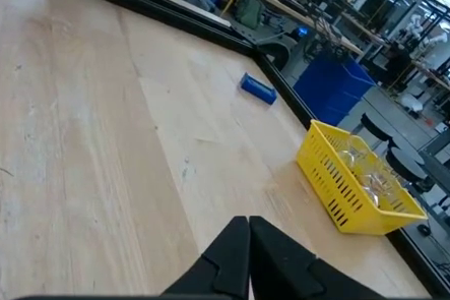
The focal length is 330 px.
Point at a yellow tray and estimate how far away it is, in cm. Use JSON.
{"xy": [359, 217], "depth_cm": 36.1}
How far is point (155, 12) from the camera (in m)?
0.55
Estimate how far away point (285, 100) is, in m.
0.60
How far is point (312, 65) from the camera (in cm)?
291.4
